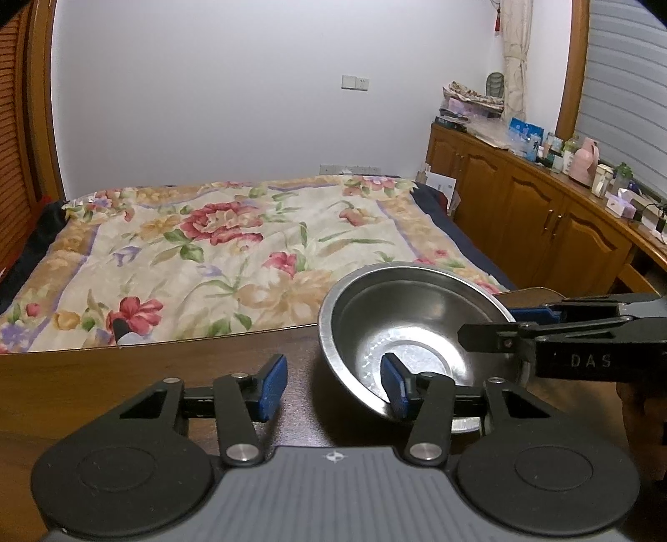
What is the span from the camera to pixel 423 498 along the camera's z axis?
0.046 metres

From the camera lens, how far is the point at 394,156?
1969 millimetres

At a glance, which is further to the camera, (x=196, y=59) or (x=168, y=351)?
(x=196, y=59)

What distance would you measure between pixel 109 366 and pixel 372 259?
2.304 feet

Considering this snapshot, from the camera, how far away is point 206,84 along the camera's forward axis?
1374 mm

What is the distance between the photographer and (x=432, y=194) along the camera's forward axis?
120.2 cm

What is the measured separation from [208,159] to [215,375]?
6.077 ft

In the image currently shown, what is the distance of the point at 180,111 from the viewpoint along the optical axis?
142.2cm

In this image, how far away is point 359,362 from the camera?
18.5 centimetres

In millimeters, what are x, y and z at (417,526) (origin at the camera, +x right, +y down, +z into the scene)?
(14, 41, 40)

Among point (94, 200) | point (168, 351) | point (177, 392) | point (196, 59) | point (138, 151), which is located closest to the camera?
point (177, 392)

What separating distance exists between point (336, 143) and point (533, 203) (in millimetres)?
1241

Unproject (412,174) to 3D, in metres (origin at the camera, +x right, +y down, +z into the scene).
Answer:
(0.537, -0.823, 2.079)

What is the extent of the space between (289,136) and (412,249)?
1294 mm

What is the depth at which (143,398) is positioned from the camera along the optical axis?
0.255 feet

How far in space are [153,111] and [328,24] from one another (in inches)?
45.34

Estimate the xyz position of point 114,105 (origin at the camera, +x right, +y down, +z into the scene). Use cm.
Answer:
(-133.5, -110.2, 123.7)

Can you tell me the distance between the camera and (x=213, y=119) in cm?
152.2

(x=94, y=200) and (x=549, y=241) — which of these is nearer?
(x=94, y=200)

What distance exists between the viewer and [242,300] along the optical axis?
24.81 inches

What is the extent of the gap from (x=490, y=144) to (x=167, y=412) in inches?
70.35

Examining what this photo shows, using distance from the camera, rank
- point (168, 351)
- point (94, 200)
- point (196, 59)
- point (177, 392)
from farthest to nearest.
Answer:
1. point (196, 59)
2. point (94, 200)
3. point (168, 351)
4. point (177, 392)

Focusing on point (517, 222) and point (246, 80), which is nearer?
point (517, 222)
